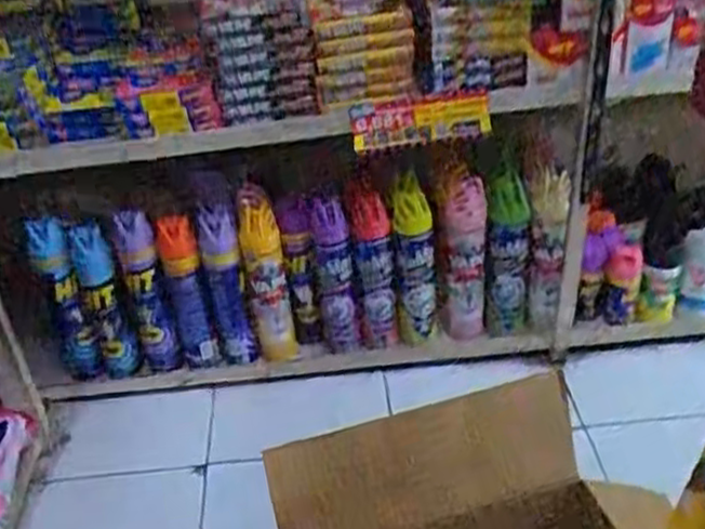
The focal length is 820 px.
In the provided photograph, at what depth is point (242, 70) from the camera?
1.263 metres

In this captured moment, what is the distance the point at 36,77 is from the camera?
128.7cm

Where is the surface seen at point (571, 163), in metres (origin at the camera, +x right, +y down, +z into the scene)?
(0.372, -0.171, 1.404)

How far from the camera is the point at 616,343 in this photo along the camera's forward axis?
154.7 centimetres

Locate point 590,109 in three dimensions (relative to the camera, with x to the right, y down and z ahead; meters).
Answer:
(0.391, -0.253, 1.355)

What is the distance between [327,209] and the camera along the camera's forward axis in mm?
1506

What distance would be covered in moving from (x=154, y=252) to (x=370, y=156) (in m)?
0.407

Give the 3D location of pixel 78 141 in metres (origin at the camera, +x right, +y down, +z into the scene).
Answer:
(-0.426, -0.192, 1.268)

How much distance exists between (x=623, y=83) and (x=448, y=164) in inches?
12.25

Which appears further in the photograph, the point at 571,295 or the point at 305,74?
the point at 571,295

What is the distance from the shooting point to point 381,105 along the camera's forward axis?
4.348 ft

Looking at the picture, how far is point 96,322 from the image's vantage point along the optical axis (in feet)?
4.803

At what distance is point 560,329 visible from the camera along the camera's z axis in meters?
1.539

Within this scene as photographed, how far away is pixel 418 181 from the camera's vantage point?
4.669ft

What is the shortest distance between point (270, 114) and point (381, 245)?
11.94 inches

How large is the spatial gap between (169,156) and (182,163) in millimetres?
29

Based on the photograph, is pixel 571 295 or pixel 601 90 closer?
pixel 601 90

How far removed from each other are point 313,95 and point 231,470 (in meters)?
0.627

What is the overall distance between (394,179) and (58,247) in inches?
23.34

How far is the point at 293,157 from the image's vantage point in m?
1.362
